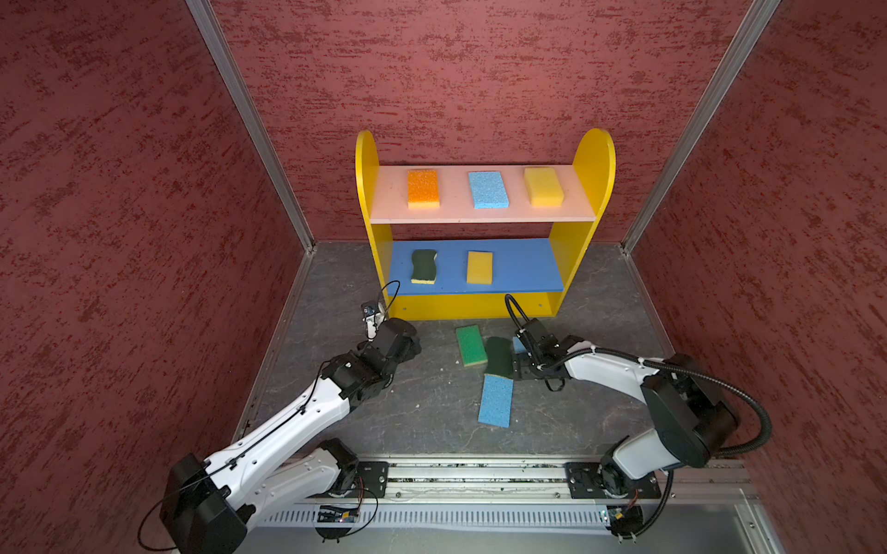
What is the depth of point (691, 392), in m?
0.51
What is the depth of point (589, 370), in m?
0.61
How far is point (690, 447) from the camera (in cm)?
45.0
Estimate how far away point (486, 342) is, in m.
0.97
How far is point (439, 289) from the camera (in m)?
0.93
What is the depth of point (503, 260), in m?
0.98
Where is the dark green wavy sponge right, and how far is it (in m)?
(498, 349), 0.958 m
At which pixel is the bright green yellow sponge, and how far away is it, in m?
(473, 350), 0.950 m
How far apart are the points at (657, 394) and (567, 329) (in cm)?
56.0
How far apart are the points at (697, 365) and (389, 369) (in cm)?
84.2
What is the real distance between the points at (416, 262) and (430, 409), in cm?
39.8
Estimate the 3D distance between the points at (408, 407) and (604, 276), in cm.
77.3
